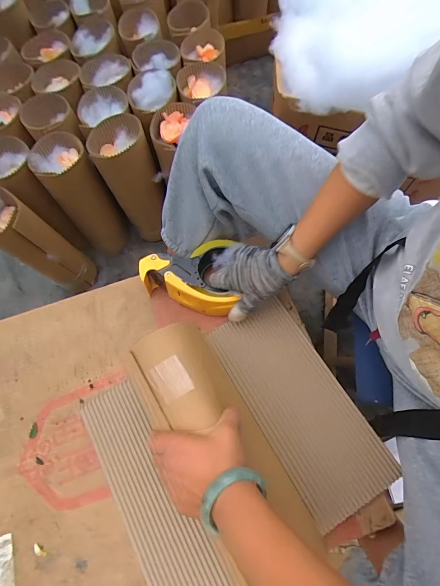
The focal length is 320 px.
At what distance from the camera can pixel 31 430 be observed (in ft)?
1.444

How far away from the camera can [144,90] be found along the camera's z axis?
57.5cm

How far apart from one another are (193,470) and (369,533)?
10.95 inches

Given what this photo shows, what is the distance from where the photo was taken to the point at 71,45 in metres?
0.597

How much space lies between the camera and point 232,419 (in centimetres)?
31.9

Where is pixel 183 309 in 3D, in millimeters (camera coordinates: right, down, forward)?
(-59, 26, 510)

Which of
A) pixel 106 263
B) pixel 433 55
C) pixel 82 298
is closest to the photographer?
pixel 433 55

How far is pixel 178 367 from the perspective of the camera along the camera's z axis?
1.141 feet

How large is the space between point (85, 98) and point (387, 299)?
0.601 m

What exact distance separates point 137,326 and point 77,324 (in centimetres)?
9.3

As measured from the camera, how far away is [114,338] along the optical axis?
1.603 feet

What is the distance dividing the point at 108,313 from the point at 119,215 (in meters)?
0.291

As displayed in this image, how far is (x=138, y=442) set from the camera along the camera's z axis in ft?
1.437

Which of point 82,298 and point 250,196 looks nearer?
point 250,196

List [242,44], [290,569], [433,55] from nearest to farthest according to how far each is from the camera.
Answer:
1. [290,569]
2. [433,55]
3. [242,44]

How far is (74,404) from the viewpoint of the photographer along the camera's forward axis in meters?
0.453

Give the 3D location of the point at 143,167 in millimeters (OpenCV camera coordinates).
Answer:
(-137, -226, 570)

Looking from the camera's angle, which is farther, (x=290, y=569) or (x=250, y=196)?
(x=250, y=196)

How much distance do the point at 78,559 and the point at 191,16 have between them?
924 millimetres

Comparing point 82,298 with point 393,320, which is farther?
point 82,298

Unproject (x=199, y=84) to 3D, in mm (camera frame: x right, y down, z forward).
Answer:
(-39, -399, 605)

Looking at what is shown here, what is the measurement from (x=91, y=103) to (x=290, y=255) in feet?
1.567

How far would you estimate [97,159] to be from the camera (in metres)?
0.523
